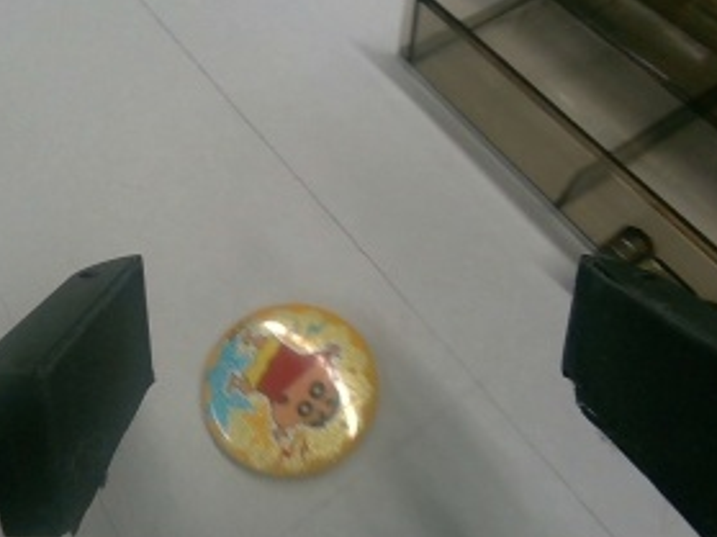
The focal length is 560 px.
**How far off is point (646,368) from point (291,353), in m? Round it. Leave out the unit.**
0.08

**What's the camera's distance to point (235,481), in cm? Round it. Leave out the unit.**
13

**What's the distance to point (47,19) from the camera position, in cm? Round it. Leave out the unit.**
20

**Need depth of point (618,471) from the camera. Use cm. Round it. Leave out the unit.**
14

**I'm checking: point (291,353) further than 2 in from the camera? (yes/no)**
yes

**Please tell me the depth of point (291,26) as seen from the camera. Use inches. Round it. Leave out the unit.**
8

